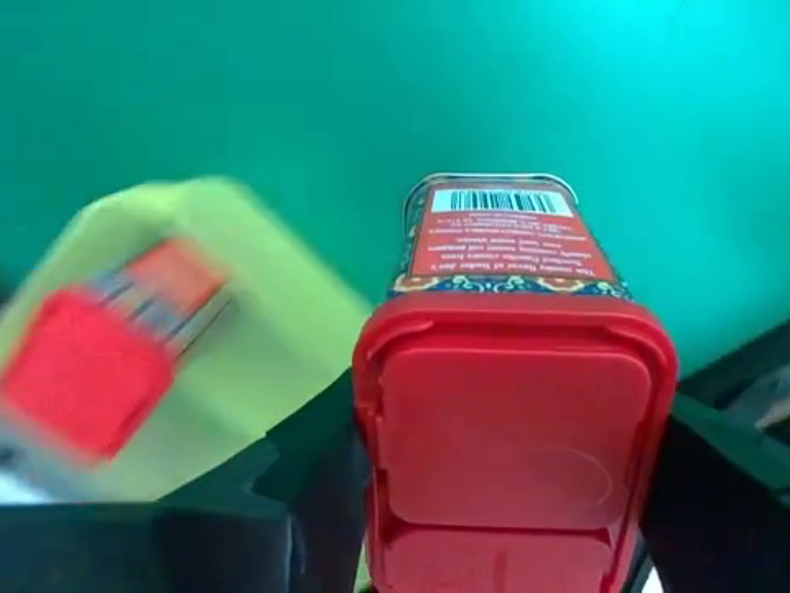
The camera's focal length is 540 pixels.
Are my fingertips within 2 centimetres of the red boxy spice tin near x=507, y=282?

No

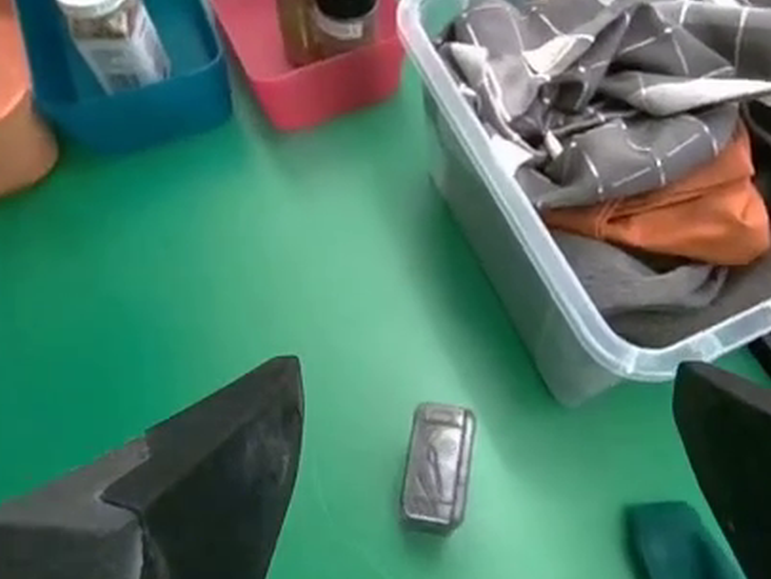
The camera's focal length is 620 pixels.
Are my fingertips within 70 centimetres of the white-topped jar near x=107, y=18?

Yes

